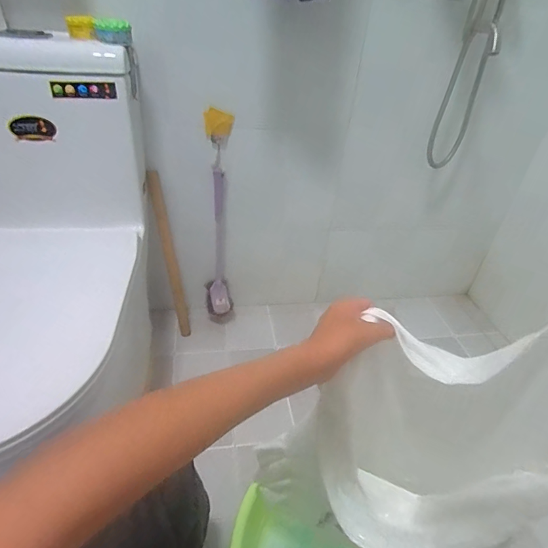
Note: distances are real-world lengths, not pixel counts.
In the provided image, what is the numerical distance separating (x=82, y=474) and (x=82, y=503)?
0.042ft

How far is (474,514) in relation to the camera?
348mm

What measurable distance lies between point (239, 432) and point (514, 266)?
3.123 feet

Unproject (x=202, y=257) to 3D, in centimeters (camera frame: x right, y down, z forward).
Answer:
(-21.7, -5.0, 115.9)

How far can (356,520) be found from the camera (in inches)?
17.02

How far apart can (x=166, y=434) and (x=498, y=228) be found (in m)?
1.309

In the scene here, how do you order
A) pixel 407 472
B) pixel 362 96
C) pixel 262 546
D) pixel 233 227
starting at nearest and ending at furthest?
1. pixel 407 472
2. pixel 262 546
3. pixel 362 96
4. pixel 233 227

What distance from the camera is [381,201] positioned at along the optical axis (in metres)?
1.141

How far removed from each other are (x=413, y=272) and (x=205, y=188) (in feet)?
2.466

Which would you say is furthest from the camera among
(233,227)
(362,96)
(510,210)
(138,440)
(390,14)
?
(510,210)

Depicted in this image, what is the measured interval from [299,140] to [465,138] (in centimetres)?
47.1

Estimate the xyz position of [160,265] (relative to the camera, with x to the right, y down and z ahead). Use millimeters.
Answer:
(-316, -24, 1061)

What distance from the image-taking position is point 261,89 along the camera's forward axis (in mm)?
899

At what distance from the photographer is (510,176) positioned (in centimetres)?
114.7

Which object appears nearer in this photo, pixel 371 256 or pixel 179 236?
pixel 179 236

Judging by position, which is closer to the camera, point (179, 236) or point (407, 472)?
point (407, 472)

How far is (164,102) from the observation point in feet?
2.894

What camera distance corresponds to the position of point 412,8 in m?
0.845

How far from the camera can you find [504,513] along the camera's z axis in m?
0.323

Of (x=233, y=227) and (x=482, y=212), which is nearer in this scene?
(x=233, y=227)

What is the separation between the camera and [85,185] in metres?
0.840

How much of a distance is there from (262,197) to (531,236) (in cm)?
79.9

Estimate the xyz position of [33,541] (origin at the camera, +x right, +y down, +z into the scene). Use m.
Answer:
(-0.107, 0.119, 0.170)
